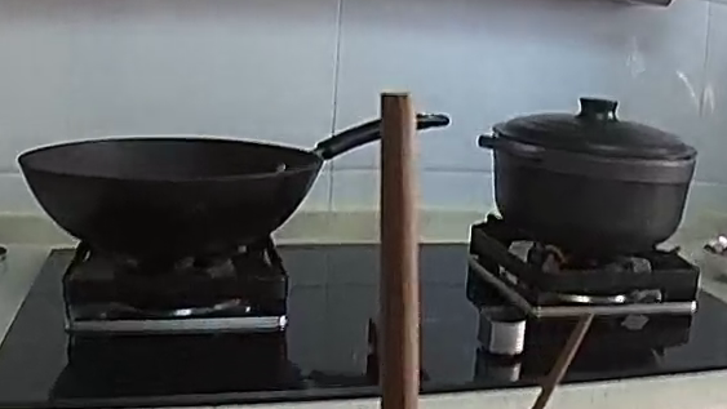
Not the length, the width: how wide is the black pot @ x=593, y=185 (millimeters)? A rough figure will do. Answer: 161 mm.
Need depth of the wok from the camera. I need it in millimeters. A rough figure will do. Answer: 654 mm.
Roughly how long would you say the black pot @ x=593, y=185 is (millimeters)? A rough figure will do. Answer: 228 mm.
